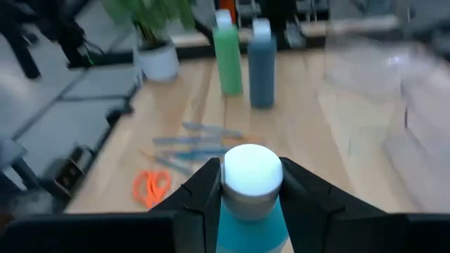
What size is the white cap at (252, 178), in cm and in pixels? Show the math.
True size ≈ 3.2 cm
Endpoints: (252, 144), (252, 219)
Size in pixels = 219 − 144 = 75 px
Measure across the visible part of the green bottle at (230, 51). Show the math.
True size ≈ 4.6 cm
Endpoints: (216, 53), (239, 50)
Size in pixels = √((239 − 216)² + (53 − 50)²) = 23 px
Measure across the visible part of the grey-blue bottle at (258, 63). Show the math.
True size ≈ 4.6 cm
Endpoints: (248, 63), (274, 63)
Size in pixels = 274 − 248 = 26 px
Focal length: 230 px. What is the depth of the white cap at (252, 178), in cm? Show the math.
Distance = focal length × true size ÷ size in pixels = 230 × 3.2 ÷ 75 = 9.8 cm
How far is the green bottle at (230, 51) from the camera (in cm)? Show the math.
Distance = focal length × true size ÷ size in pixels = 230 × 4.6 ÷ 23 = 46.0 cm
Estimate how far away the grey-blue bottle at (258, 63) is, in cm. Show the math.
Distance = focal length × true size ÷ size in pixels = 230 × 4.6 ÷ 26 = 40.7 cm
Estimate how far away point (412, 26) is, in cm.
60.1
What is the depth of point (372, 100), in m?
0.445
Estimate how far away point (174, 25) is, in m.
0.516
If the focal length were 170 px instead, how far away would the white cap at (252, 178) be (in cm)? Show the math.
Distance = focal length × true size ÷ size in pixels = 170 × 3.2 ÷ 75 = 7.3 cm
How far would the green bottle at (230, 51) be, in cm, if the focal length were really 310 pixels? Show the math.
Distance = focal length × true size ÷ size in pixels = 310 × 4.6 ÷ 23 = 62.0 cm
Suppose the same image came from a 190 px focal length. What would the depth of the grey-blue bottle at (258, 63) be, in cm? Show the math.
Distance = focal length × true size ÷ size in pixels = 190 × 4.6 ÷ 26 = 33.6 cm
